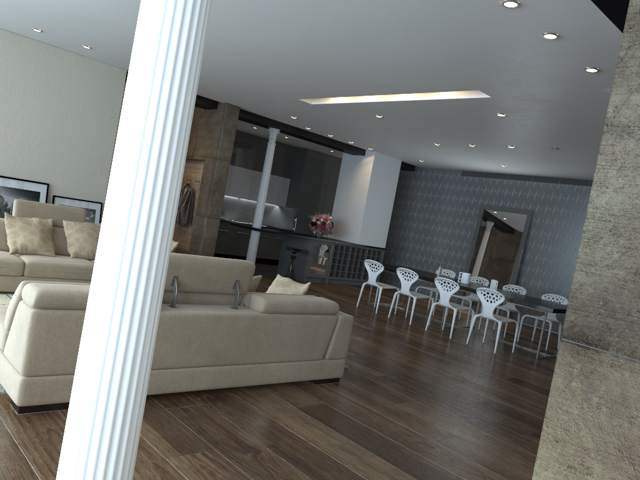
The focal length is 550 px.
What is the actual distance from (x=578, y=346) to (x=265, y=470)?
1685 mm

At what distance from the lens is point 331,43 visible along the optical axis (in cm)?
524

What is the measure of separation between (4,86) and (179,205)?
3.65m

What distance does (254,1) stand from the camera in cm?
453

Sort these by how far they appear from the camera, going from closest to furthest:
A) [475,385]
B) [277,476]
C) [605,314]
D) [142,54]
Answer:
[142,54] → [605,314] → [277,476] → [475,385]

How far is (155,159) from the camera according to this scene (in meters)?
1.30

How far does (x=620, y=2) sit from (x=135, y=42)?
9.90ft

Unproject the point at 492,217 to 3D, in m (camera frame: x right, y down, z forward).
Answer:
(3.70, -0.49, 11.87)

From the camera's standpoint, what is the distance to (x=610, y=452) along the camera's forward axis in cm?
243

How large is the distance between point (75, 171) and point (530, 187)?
8536mm

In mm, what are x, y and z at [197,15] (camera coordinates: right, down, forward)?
(-290, -533, 1314)

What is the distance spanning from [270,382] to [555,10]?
3.29 metres

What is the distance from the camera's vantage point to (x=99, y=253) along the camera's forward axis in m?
1.32

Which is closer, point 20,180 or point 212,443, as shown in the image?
point 212,443

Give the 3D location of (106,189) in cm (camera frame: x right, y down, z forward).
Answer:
(-320, -75, 831)

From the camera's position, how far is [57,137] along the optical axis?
774cm

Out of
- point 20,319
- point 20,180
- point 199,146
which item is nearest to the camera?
point 20,319

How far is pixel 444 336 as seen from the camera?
800 centimetres

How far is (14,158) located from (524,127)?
6.77 meters

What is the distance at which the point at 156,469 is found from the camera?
2716mm

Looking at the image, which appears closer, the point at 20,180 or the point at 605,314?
the point at 605,314

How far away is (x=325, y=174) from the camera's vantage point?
46.9 ft

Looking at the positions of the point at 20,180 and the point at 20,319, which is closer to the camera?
the point at 20,319
